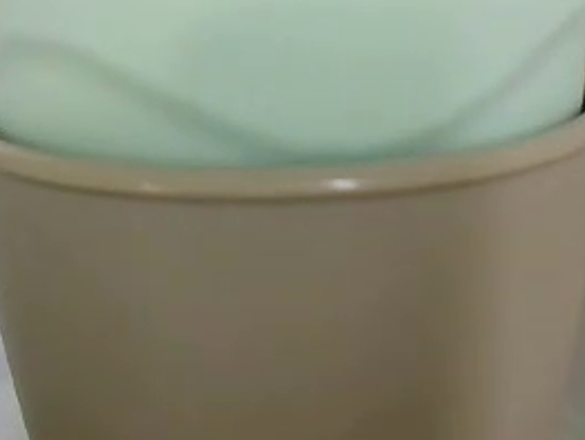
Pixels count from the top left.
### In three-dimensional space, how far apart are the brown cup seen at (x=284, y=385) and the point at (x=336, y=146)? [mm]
21 mm

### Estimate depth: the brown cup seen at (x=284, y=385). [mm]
67 mm

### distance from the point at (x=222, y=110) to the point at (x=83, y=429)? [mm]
36 mm

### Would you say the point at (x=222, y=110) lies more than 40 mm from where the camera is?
yes

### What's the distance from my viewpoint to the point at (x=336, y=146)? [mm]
64 mm

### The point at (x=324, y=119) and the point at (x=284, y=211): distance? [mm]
9 mm

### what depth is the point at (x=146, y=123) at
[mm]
64 mm

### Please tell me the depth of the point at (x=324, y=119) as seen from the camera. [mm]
63 mm

